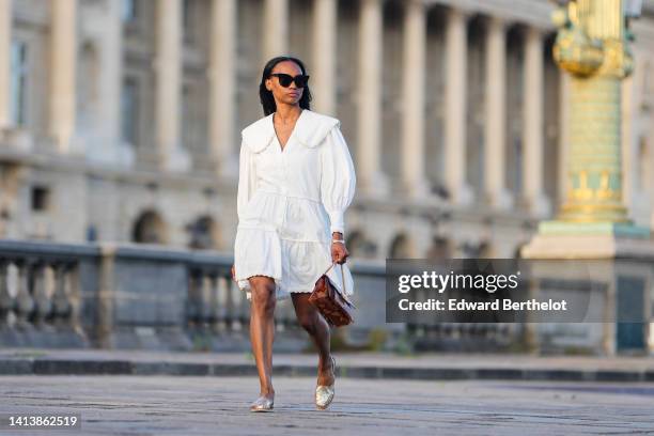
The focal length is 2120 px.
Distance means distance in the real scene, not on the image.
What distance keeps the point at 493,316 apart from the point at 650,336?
2897 mm

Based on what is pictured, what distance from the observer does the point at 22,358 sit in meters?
19.4

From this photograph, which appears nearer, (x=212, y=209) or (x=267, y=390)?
(x=267, y=390)

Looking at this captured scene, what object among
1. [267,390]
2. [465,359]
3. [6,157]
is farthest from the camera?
[6,157]

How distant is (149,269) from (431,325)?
740 cm

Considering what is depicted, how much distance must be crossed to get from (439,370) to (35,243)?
488 cm

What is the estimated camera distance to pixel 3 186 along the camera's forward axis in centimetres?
6494

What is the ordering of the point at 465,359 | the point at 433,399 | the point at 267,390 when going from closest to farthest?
1. the point at 267,390
2. the point at 433,399
3. the point at 465,359

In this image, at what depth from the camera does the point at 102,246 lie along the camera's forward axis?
24.7 metres

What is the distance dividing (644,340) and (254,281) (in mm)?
18415

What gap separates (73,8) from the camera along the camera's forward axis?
68.8 meters

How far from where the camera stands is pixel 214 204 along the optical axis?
75750 mm

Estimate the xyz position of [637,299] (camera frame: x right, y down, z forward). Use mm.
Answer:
(4393, 1157, 30031)

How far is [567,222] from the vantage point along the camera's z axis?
1163 inches

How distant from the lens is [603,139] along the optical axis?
3009cm

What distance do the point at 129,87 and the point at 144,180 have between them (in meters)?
4.99

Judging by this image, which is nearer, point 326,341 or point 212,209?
point 326,341

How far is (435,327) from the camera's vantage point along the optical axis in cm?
3166

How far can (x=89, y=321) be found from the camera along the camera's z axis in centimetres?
2483

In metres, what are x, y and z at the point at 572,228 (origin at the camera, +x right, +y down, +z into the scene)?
(3.39, 0.14, 29.33)

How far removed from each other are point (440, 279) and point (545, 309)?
1598 millimetres

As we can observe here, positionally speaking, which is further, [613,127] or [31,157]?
[31,157]

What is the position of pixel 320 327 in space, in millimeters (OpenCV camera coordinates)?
(-42, 670, 12984)
